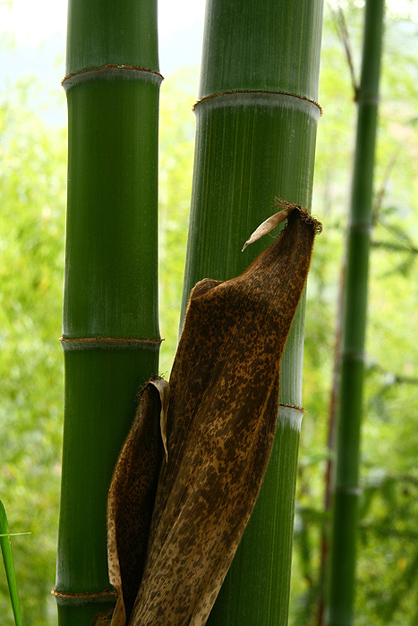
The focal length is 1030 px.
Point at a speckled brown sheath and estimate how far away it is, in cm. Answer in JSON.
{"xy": [134, 502], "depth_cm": 87.8}
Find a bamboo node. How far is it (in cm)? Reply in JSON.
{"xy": [260, 92], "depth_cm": 90.2}
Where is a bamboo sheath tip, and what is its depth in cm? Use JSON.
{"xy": [280, 219], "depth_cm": 83.4}
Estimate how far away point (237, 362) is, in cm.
84.1
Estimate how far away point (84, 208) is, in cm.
92.0
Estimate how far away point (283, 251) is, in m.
0.856
